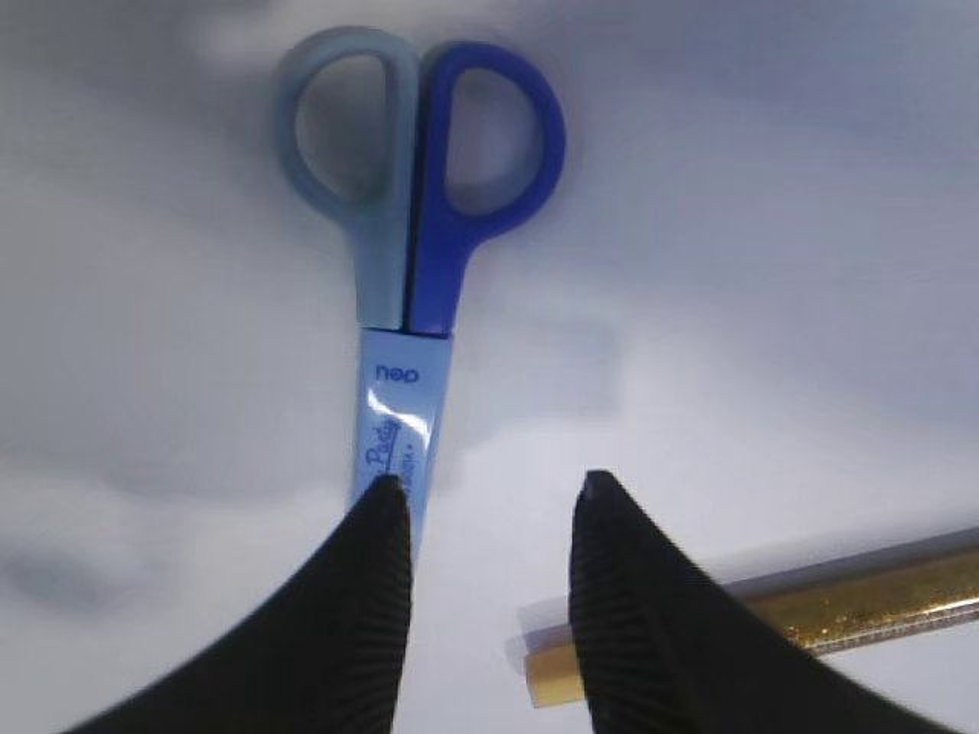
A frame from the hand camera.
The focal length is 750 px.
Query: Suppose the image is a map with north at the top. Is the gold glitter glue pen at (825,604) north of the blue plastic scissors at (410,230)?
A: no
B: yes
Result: A
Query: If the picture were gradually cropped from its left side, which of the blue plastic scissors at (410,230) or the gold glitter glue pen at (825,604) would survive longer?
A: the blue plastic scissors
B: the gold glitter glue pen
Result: B
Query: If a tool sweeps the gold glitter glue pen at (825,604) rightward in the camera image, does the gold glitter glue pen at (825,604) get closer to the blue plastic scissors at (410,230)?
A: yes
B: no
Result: B
